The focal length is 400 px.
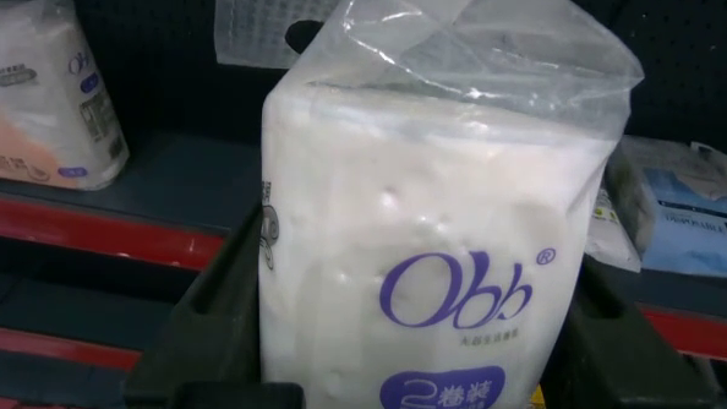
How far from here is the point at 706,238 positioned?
0.39m

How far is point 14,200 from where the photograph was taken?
1.289 feet

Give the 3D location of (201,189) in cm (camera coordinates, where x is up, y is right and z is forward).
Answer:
(1.7, -18.1, 44.4)

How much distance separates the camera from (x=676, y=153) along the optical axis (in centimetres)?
47.9

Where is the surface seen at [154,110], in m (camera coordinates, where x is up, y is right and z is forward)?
(0.121, -0.270, 0.514)

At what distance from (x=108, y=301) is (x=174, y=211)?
1.449ft

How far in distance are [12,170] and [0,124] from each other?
62 mm

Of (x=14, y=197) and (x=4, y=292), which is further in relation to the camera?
(x=4, y=292)

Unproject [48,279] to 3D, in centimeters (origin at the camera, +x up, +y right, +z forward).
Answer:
(-14.1, -58.9, 73.5)

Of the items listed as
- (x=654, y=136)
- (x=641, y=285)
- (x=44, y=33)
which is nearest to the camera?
(x=44, y=33)

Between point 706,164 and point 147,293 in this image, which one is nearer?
point 706,164

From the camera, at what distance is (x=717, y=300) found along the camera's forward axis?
1.297ft

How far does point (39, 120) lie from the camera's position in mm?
346

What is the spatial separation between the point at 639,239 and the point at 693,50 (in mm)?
235

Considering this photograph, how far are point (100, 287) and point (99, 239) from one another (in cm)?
41.4

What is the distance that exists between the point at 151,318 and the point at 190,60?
473 millimetres

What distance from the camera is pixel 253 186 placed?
45.8cm

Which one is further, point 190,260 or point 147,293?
point 147,293

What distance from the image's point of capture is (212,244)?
1.317 ft

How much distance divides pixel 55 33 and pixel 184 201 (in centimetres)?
18.2

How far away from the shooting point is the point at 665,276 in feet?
1.32

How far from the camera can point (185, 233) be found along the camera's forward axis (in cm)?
40.4

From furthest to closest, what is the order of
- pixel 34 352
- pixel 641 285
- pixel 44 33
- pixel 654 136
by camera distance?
pixel 34 352 → pixel 654 136 → pixel 641 285 → pixel 44 33
